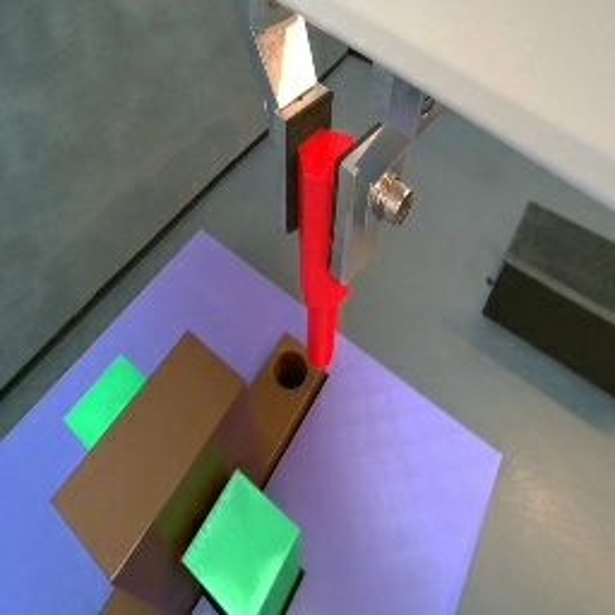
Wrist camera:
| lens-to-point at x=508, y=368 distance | 0.29 m |
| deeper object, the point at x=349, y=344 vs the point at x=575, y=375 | the point at x=575, y=375 |
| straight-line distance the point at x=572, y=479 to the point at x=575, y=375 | 0.07 m |
